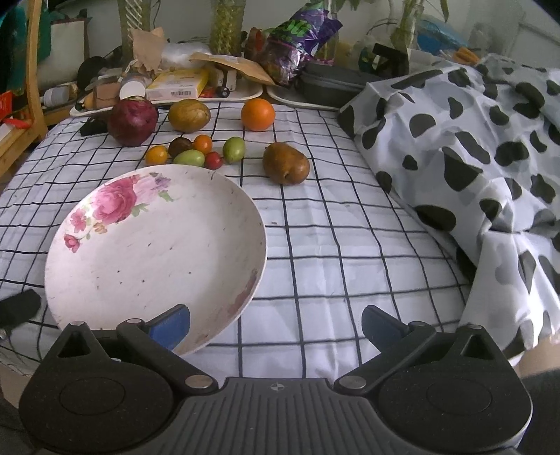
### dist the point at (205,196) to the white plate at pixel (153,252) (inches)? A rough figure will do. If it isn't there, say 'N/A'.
3 in.

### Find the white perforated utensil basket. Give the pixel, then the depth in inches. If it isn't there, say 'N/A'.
N/A

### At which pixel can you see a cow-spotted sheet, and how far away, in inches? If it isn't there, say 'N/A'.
(472,139), 12 in

